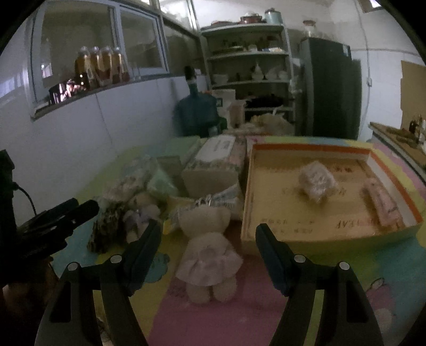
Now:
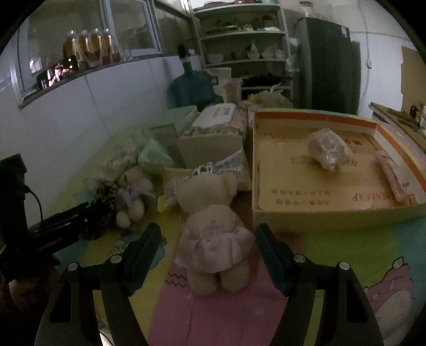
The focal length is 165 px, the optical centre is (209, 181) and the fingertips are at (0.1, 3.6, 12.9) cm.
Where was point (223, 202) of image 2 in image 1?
[218, 230]
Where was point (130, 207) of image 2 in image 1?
[139, 228]
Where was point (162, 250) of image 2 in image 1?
[165, 266]
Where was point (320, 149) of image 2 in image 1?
[308, 182]
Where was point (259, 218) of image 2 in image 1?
[246, 245]
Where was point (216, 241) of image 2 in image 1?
[210, 261]
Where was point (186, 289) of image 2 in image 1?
[184, 298]
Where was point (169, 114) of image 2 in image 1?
[174, 143]
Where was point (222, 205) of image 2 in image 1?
[217, 233]
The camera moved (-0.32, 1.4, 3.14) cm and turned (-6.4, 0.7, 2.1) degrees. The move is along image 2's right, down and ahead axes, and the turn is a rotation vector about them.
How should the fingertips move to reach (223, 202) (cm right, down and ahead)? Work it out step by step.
Match in image 1: (218, 230)
Lens distortion: small
Corrected for the turn = (218, 230) rotated by (6.4, -0.7, -2.1) degrees = (217, 210)
Disparity in y = 210 − 202 = 8 px, too small to triangulate
Depth ≈ 13.6 cm
Right of the camera = (x − centre x) × depth / focal length = (223 − 209) × 13.6 / 165 = 1.2 cm
Down from the camera = (y − centre y) × depth / focal length = (202 − 181) × 13.6 / 165 = 1.7 cm
Offset = (right, down, depth) − fingertips = (1.2, 1.7, 13.6) − (0.1, 3.6, 12.9) = (1.1, -1.9, 0.7) cm
If I closed now, would that point be between the fingertips? maybe
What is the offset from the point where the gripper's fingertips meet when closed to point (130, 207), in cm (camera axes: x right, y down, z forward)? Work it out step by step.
Match in image 1: (139, 228)
Lens distortion: small
Corrected for the turn = (139, 228) rotated by (6.4, -0.7, -2.1) degrees = (140, 211)
Disparity in x = 140 − 130 = 10 px
Pixels from centre = 140 − 209 = -69 px
Depth = (focal length × move right − pixels from centre × move ahead) / disparity = (165 × (-0.32) − (-69) × 3.14) / 10 = (-52.8 − (-216.66)) / 10 = 163.86 / 10 = 16.4 cm
Right of the camera ≈ -8.7 cm
Down from the camera ≈ 2.8 cm
Offset = (right, down, depth) − fingertips = (-8.7, 2.8, 16.4) − (0.1, 3.6, 12.9) = (-8.8, -0.8, 3.5) cm
If I closed now, would that point be between the fingertips? no
